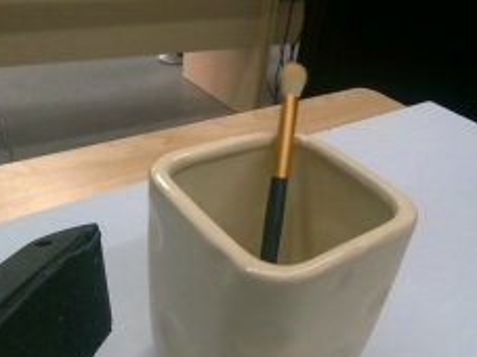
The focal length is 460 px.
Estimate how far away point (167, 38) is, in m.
1.549
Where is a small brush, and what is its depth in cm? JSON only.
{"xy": [282, 158], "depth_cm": 19.8}
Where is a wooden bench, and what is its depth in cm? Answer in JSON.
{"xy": [30, 24], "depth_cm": 126.2}
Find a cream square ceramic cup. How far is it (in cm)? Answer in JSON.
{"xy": [280, 288], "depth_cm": 13.5}
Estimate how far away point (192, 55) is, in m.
2.162
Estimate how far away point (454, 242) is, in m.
0.353
